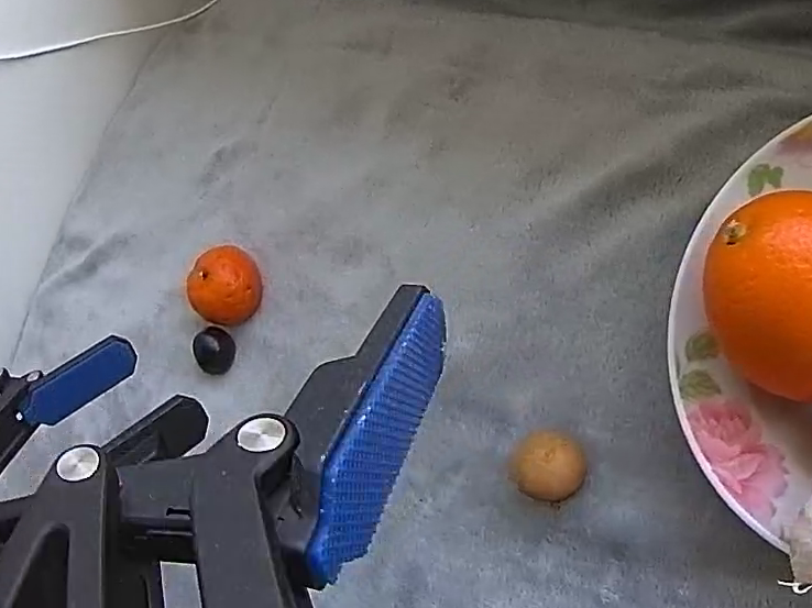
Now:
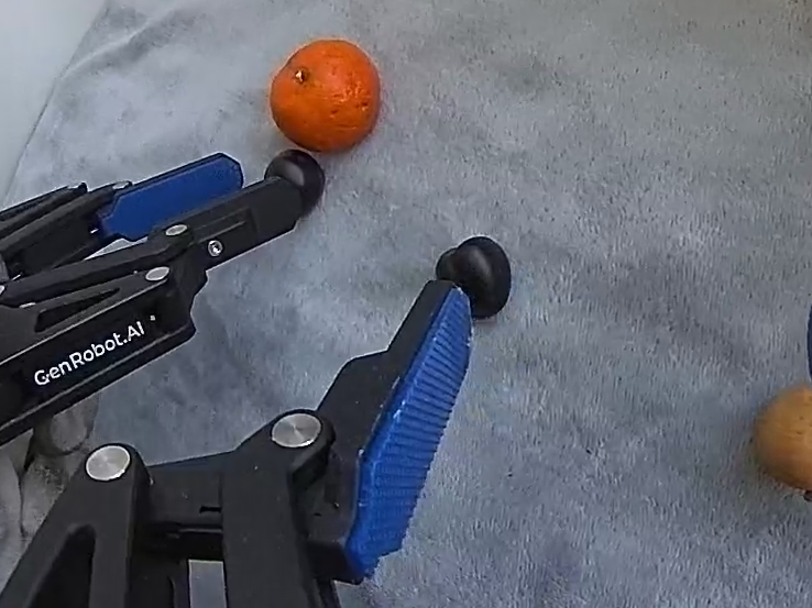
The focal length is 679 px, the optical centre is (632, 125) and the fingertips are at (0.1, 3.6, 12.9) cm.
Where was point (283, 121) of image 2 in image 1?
[198, 307]
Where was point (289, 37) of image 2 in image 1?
[196, 246]
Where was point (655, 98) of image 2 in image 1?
[430, 252]
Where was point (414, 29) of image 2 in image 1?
[276, 229]
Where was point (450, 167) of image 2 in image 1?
[311, 323]
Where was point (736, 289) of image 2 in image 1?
[495, 374]
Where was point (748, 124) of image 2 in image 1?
[490, 259]
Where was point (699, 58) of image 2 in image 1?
[455, 218]
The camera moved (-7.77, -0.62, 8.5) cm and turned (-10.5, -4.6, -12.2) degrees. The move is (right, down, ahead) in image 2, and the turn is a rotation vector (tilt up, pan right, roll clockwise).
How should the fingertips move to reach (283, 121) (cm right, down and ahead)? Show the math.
Match in image 1: (198, 307)
Lens distortion: too large to triangulate
Depth by eye ≈ 21.2 cm
Right of the camera ≈ -12.0 cm
Down from the camera ≈ -0.1 cm
Offset = (right, down, depth) - fingertips = (-12.0, -0.1, 21.2) - (0.1, 3.6, 12.9) = (-12.1, -3.7, 8.3) cm
Between the fingers? no
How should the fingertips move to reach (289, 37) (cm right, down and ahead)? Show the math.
Match in image 1: (196, 246)
Lens distortion: too large to triangulate
Depth by eye ≈ 25.4 cm
Right of the camera ≈ -14.2 cm
Down from the camera ≈ -3.6 cm
Offset = (right, down, depth) - fingertips = (-14.2, -3.6, 25.4) - (0.1, 3.6, 12.9) = (-14.3, -7.2, 12.5) cm
Between the fingers? no
